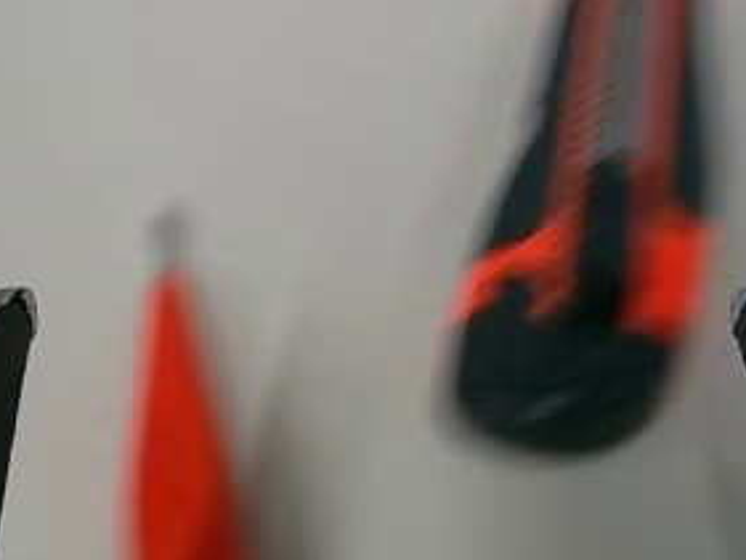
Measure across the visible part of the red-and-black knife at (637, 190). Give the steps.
True size ~ 3.5 cm
Edge pixels: (523, 153), (704, 213)
Size in pixels = sqrt((704 - 523)**2 + (213 - 153)**2) = 191 px
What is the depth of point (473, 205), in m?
0.200
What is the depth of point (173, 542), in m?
0.161
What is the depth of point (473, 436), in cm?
16.7
